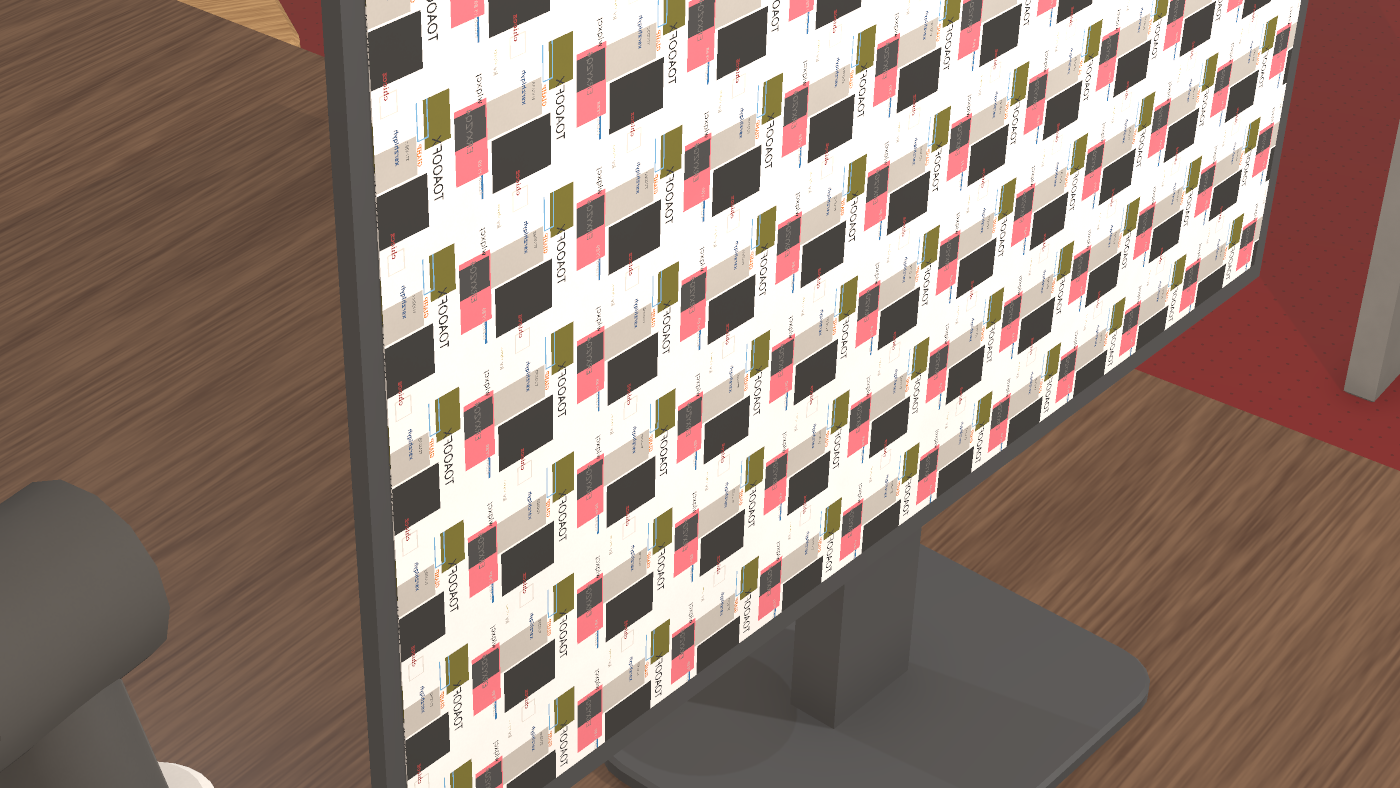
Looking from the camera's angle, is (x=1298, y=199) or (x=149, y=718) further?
(x=1298, y=199)

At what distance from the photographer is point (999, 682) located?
3.751 feet

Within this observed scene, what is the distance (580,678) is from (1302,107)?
8.321ft

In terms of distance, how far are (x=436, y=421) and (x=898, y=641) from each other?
396 mm

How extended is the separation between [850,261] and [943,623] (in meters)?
0.29

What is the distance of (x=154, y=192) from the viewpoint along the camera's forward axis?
1.51 m

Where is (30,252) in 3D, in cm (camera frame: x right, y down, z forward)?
(-38.9, -8.2, 145.2)

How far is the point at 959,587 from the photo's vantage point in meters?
1.20

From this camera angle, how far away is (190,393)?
52.61 inches

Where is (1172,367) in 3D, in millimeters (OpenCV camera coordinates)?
(519, -29, 2742)

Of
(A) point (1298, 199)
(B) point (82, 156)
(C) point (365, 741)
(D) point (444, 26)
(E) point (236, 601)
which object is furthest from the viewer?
(A) point (1298, 199)

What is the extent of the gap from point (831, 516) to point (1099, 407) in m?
0.38

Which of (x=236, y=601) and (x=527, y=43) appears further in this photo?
(x=236, y=601)

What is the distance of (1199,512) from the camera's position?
1272mm

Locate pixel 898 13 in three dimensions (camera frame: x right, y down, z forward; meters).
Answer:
(0.072, -0.138, 0.904)

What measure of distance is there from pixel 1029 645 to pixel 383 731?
0.42 metres

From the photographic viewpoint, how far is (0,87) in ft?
5.32

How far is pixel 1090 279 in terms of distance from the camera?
1.11 m

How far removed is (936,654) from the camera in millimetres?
1158

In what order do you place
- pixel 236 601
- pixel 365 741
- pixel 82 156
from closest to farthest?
pixel 365 741 → pixel 236 601 → pixel 82 156

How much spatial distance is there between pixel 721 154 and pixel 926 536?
438 millimetres

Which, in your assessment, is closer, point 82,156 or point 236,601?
point 236,601

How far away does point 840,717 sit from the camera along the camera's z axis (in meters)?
1.11
